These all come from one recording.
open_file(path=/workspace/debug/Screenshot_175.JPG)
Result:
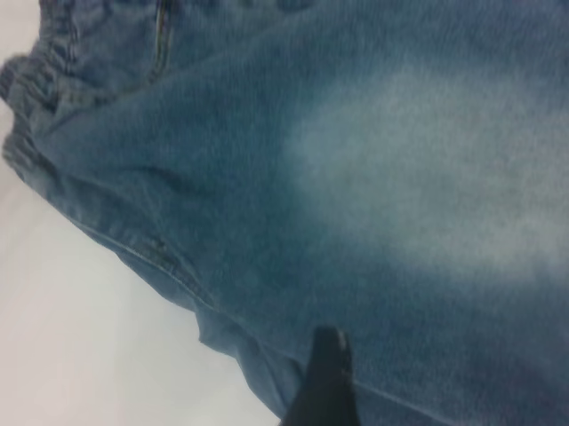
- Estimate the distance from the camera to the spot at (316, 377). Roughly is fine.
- 4 inches.
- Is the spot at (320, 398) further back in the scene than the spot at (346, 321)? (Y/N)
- N.
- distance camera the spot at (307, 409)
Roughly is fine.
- 4 inches.
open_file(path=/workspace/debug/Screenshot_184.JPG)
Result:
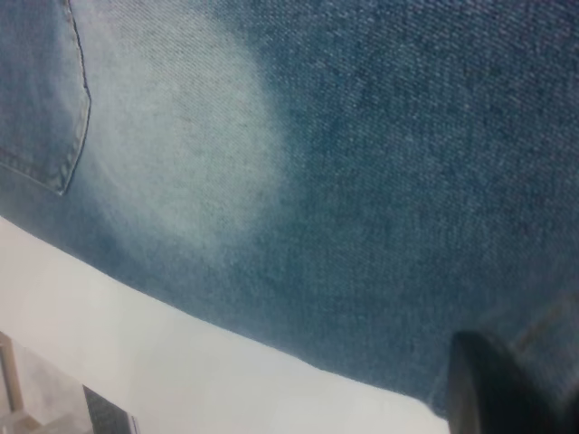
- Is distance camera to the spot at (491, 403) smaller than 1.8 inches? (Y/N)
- N.
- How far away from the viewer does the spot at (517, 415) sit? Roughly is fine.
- 4 inches.
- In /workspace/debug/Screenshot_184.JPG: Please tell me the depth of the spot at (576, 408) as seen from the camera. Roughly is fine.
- 4 inches.
